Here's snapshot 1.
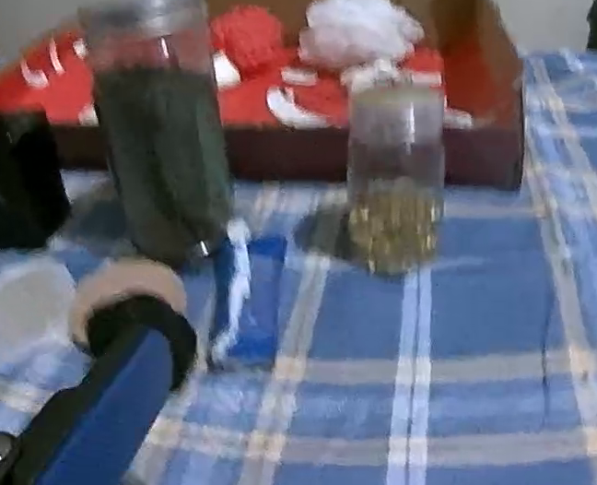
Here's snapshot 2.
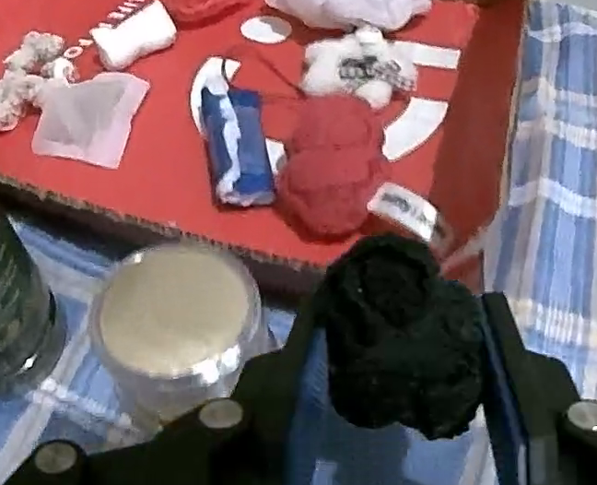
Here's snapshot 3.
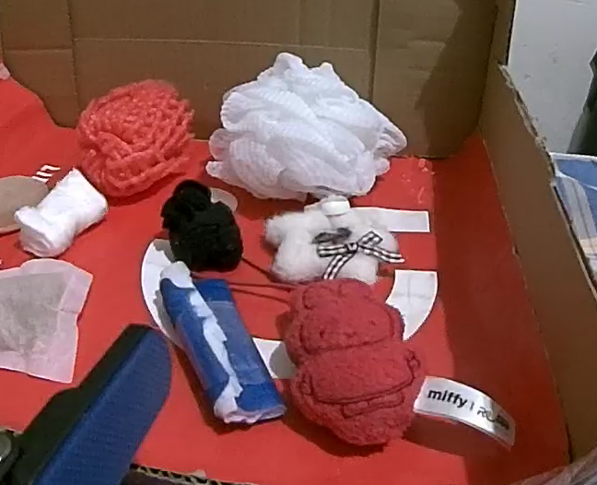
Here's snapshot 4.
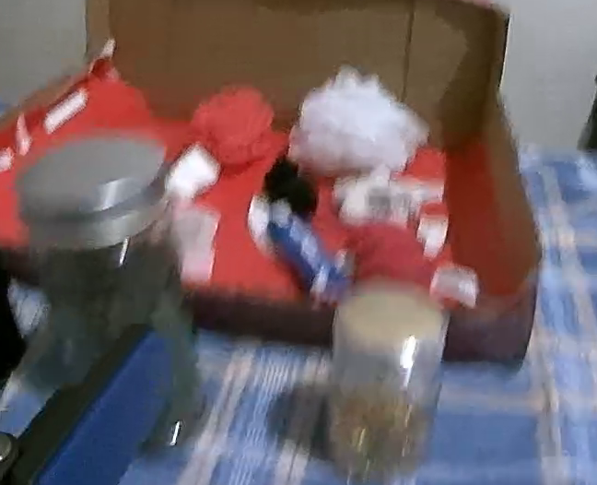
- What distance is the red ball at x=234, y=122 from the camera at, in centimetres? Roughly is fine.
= 42
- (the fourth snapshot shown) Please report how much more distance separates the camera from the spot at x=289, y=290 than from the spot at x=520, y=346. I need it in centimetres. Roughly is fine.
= 7
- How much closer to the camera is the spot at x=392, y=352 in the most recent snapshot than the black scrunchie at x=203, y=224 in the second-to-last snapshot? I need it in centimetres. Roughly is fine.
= 6
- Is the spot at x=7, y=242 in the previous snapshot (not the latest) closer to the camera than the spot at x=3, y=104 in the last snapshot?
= Yes.
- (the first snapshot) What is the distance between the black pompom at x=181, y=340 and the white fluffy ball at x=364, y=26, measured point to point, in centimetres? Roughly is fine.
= 32
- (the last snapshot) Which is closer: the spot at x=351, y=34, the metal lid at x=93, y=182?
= metal lid at x=93, y=182
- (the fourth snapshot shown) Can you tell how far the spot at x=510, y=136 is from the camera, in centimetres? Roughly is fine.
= 33
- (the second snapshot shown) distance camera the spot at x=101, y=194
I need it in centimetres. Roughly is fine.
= 25
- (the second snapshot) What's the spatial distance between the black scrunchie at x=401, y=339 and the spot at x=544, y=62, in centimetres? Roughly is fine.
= 26
